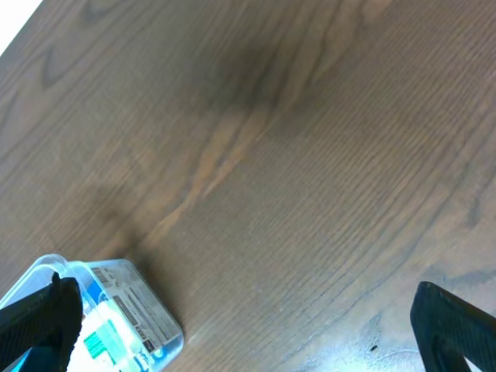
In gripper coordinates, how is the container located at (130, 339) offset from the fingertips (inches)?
left by 3.7 inches, down by 6.1 inches and forward by 4.8 inches
